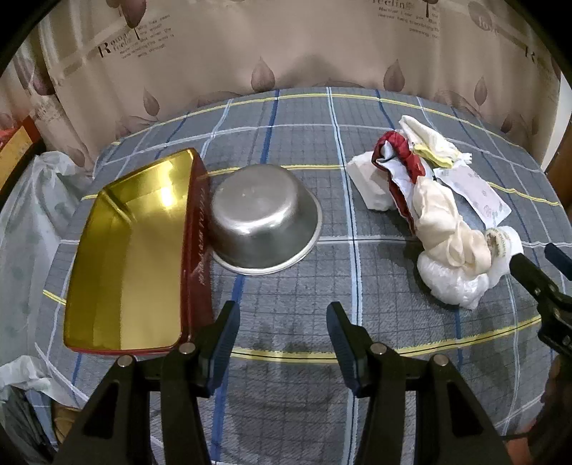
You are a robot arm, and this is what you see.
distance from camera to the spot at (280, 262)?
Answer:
201 mm
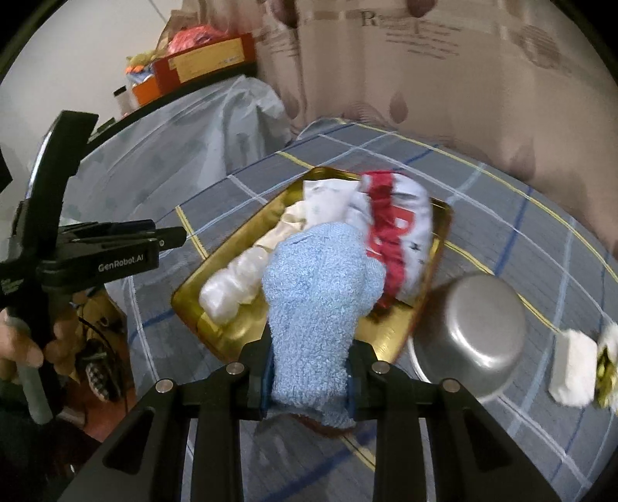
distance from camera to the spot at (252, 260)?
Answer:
204 mm
